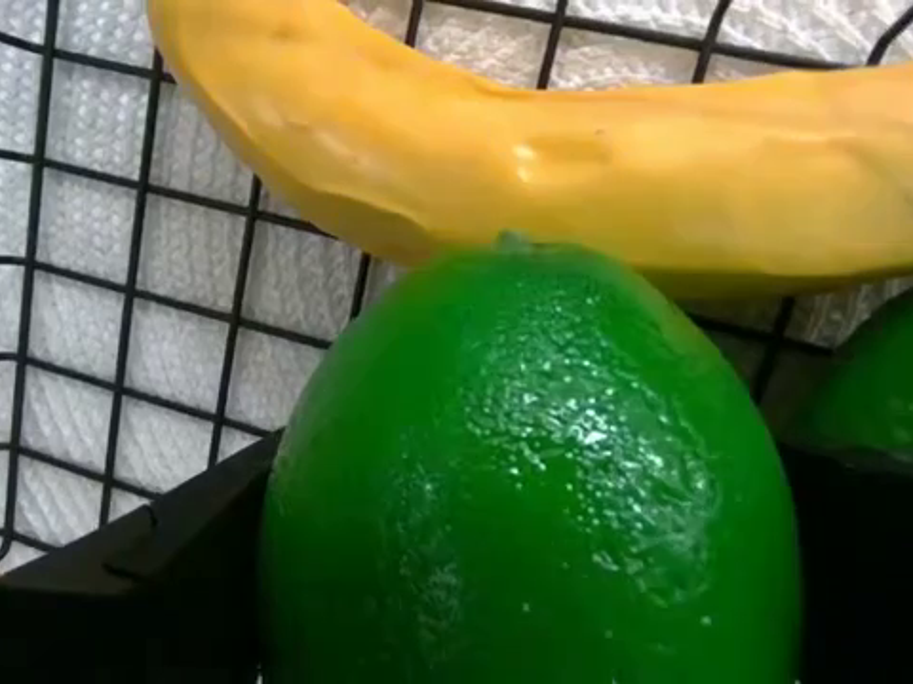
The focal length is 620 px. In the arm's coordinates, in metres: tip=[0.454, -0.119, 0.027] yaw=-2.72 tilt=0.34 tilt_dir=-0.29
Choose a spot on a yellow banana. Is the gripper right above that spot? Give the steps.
Yellow banana: pixel (796, 181)
Where the gripper would land: (499, 446)
Gap right in the picture ≈ 0.042 m
Gap up in the picture ≈ 0.044 m
Picture right, in the arm's axes = (cos(yaw), sin(yaw)) = (cos(-2.72), sin(-2.72)) = (-0.912, -0.409)
Picture up, in the arm's axes = (-sin(yaw), cos(yaw)) = (0.409, -0.912)
Move = gap right × picture right + gap up × picture up = 0.042 × (-0.912, -0.409) + 0.044 × (0.409, -0.912) = (-0.020, -0.057) m
Target = tip + move = (0.454, -0.119) + (-0.020, -0.057) = (0.434, -0.176) m
Distance to move = √((-0.020)² + (-0.057)²) = 0.060 m
Lined up (within 0.02 m)? 0.060 ≥ 0.02, so no
